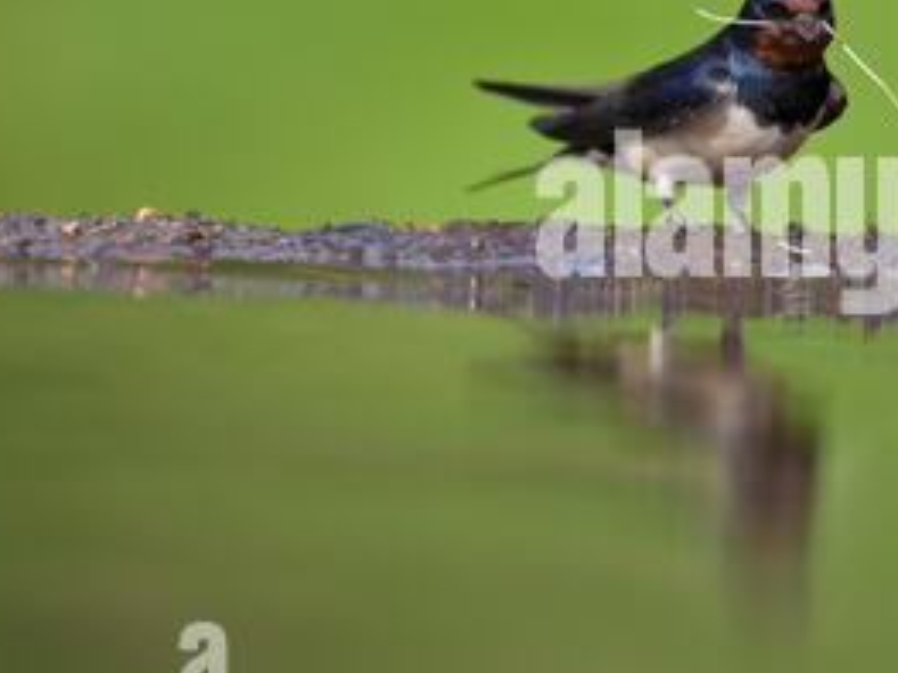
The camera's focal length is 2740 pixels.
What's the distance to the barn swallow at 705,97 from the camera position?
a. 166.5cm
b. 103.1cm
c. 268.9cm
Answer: b
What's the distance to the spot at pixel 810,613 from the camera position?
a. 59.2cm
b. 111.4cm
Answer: a
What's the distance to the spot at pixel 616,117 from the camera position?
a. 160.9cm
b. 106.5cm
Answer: b
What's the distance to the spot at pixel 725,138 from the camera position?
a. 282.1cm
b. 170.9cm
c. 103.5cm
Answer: c
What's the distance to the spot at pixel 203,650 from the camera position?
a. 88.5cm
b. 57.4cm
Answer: b
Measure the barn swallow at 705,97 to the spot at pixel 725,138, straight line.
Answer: 1.8cm
